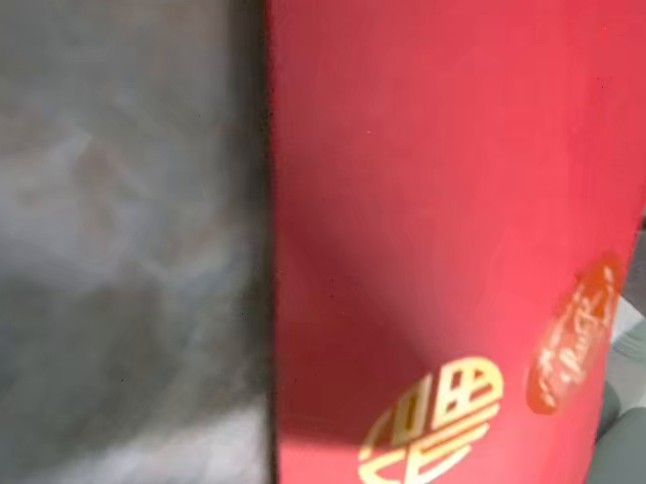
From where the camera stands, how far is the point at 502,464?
5.28 inches

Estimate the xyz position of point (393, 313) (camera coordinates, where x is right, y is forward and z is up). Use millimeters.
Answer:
(10, 87, -9)

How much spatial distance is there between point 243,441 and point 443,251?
3.5cm

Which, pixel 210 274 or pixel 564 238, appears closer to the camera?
pixel 210 274

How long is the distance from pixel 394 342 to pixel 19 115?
0.189ft

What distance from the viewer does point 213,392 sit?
7.5 centimetres

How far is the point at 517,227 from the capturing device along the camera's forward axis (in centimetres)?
9.8

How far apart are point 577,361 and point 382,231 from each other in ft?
0.269

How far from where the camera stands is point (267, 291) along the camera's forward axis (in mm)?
75

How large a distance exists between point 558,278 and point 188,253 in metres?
0.077

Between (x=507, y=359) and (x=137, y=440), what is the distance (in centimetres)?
6.9

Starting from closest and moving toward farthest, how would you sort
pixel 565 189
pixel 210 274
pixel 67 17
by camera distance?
pixel 67 17
pixel 210 274
pixel 565 189

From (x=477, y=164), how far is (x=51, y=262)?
2.07 inches

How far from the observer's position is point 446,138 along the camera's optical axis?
78mm

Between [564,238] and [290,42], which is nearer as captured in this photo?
[290,42]

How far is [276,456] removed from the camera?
0.092 metres

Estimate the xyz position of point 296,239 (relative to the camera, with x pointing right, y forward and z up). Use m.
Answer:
(-0.002, 0.072, 0.000)

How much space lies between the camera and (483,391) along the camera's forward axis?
114 millimetres

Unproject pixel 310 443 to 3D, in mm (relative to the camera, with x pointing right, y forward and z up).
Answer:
(-1, 90, -25)

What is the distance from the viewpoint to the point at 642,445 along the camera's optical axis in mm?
291

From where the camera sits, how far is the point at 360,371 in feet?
0.293

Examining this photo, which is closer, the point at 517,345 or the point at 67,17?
the point at 67,17

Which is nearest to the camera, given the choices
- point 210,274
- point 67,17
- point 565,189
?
point 67,17
